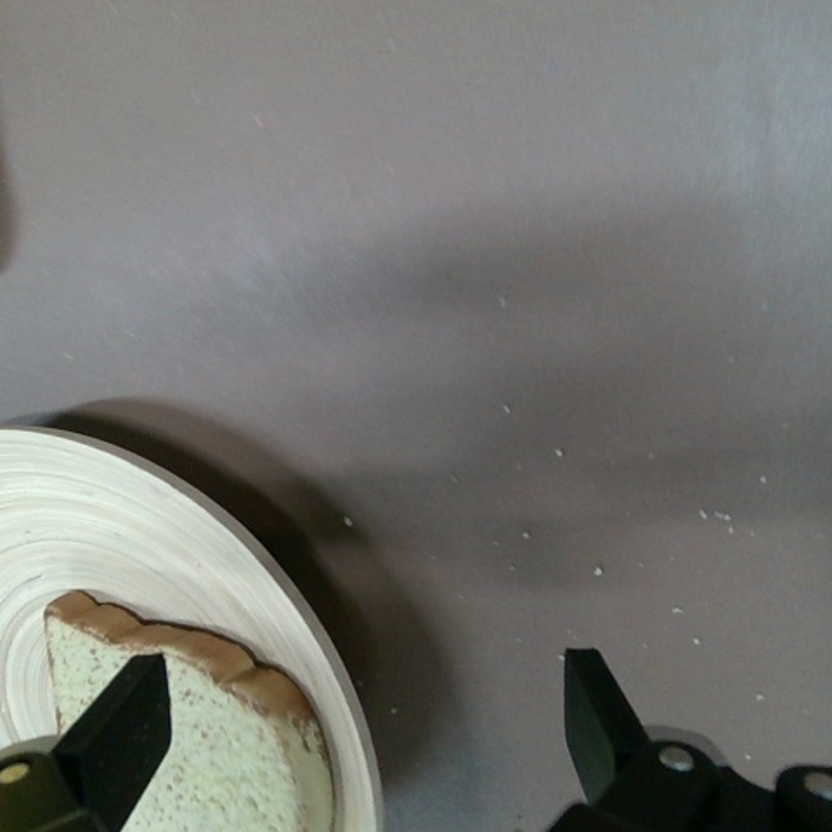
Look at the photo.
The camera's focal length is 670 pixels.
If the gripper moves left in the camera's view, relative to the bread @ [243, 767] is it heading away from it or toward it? toward it
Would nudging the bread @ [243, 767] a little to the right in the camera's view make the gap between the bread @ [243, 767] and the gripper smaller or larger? smaller
